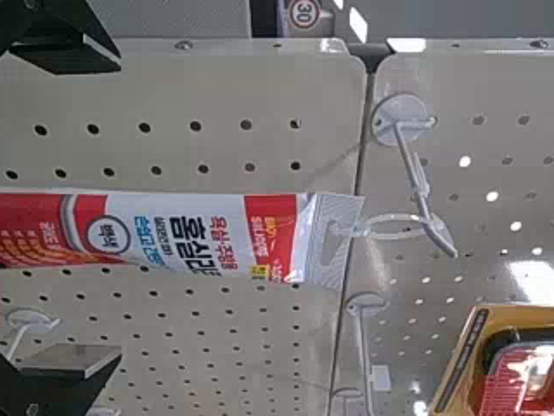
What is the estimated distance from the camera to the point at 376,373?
0.284 m

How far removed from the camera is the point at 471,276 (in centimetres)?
30.7

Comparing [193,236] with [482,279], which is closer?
[193,236]

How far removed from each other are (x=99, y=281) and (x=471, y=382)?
28.9cm

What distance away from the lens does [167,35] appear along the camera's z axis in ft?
0.707

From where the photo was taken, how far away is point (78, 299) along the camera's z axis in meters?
0.312

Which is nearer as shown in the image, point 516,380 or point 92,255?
point 92,255

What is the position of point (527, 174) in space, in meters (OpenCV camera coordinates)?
(0.170, -0.023, 0.242)

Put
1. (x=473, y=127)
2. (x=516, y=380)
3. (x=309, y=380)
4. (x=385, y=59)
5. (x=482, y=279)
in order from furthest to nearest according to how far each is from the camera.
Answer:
1. (x=309, y=380)
2. (x=482, y=279)
3. (x=516, y=380)
4. (x=473, y=127)
5. (x=385, y=59)

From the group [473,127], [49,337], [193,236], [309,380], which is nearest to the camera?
[193,236]

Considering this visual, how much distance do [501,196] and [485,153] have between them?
0.043 m

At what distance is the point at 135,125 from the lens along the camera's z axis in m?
0.220

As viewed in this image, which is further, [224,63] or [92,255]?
[224,63]

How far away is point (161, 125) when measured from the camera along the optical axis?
0.220 m

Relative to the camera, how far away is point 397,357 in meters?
0.387

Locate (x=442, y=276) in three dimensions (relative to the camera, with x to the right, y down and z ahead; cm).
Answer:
(13.9, 5.8, 30.6)

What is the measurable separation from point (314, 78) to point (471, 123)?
3.96 inches

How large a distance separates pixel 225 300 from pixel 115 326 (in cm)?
10.4

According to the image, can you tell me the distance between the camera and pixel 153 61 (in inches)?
7.82

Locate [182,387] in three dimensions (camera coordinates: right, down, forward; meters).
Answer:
(-0.101, 0.194, 0.409)

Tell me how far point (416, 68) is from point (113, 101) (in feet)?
0.545

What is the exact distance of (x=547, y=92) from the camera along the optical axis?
0.208m

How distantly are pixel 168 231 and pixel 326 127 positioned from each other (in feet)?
0.396
